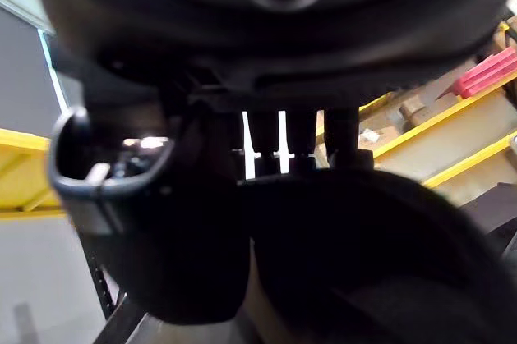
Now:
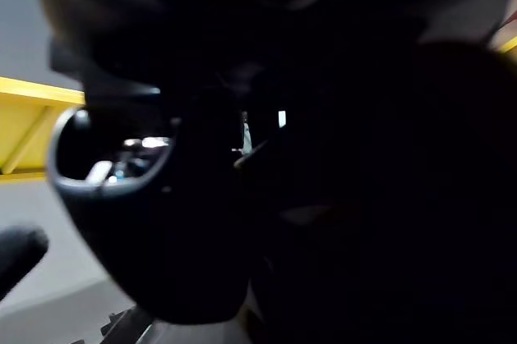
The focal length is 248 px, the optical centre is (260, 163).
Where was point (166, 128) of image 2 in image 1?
on the gripper
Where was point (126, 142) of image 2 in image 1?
on the gripper
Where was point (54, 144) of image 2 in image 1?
on the gripper
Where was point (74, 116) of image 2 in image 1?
on the gripper
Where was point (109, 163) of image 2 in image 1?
on the gripper
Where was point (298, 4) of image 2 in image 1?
on the gripper
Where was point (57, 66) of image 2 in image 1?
on the gripper
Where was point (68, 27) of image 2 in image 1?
on the gripper
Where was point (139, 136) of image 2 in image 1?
on the gripper
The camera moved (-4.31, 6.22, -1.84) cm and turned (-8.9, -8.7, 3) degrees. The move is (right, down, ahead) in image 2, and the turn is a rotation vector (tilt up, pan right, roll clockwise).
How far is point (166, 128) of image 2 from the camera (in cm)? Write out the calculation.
Match in image 1: it moves with the camera, so can't triangulate
Depth ≈ 5.4 cm
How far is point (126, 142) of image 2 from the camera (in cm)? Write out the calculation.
Match in image 1: it moves with the camera, so can't triangulate
Depth ≈ 5.0 cm
